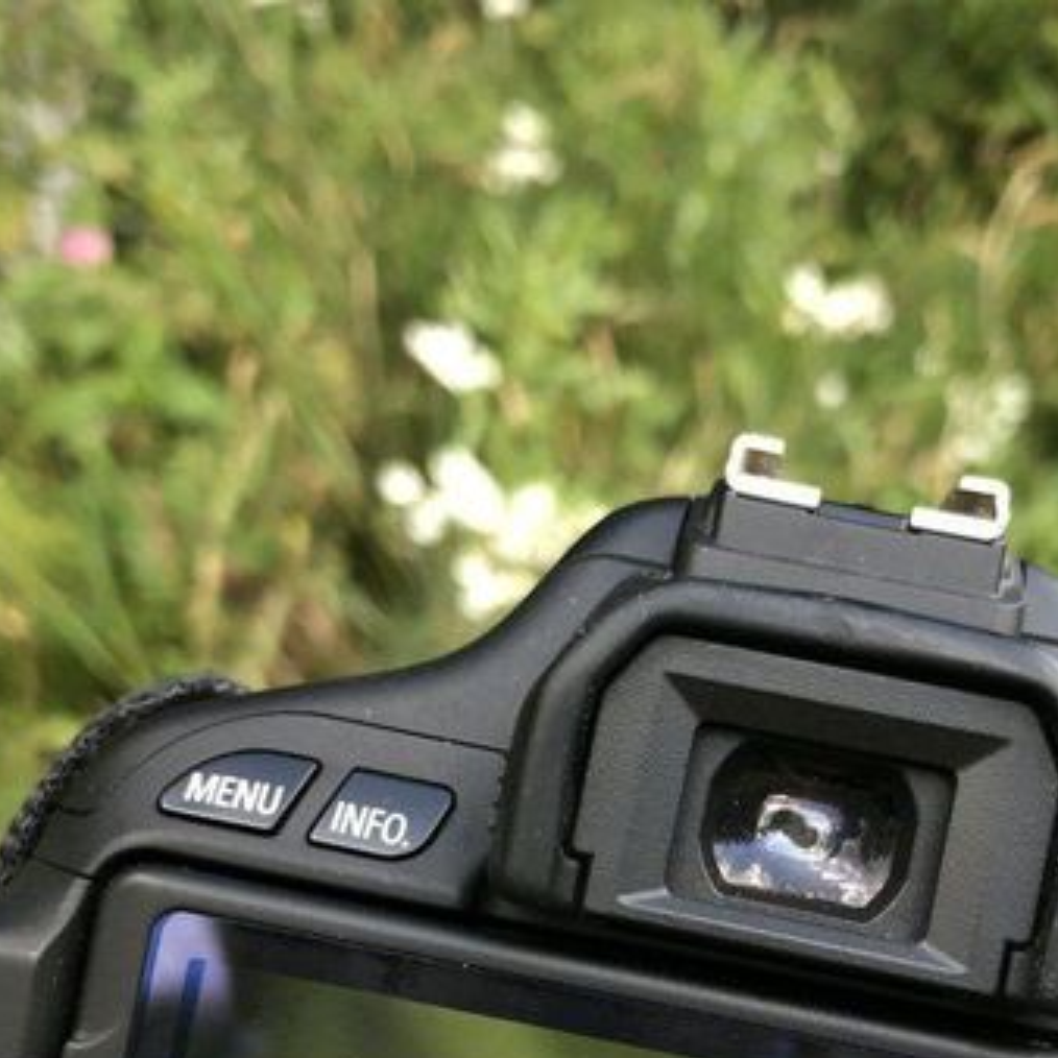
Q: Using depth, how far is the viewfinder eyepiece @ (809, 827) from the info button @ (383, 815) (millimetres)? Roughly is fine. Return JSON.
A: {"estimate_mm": 35}
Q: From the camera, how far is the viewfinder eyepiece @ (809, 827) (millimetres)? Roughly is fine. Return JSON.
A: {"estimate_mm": 297}
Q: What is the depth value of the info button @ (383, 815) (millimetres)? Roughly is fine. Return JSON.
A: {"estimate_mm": 301}
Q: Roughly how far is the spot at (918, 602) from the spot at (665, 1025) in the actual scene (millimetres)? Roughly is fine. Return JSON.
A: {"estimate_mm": 40}
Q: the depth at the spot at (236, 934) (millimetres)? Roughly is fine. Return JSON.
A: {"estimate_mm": 300}
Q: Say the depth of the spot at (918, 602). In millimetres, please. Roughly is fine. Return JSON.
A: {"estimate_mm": 296}
